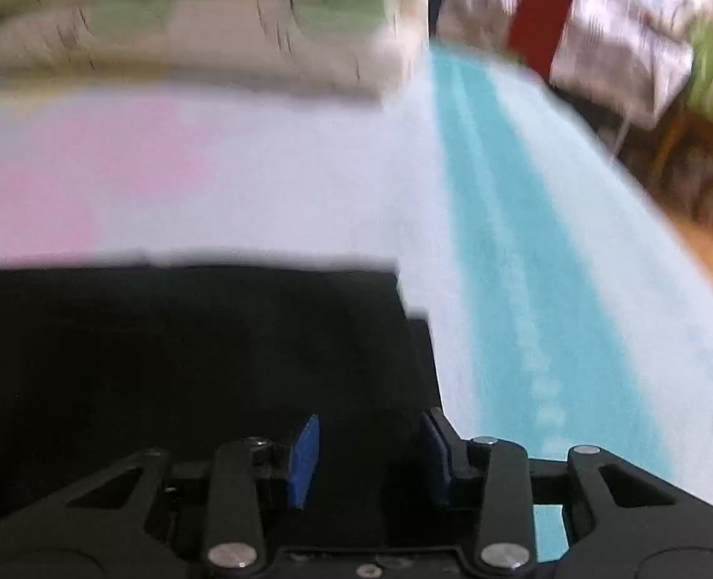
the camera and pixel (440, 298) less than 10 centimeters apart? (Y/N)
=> N
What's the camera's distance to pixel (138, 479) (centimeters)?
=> 7.7 centimeters
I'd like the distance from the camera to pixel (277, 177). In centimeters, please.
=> 34.7 centimeters
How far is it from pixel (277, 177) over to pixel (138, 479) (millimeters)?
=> 297 millimeters
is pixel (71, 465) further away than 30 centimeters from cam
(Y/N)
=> N
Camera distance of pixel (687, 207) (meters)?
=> 1.570 meters
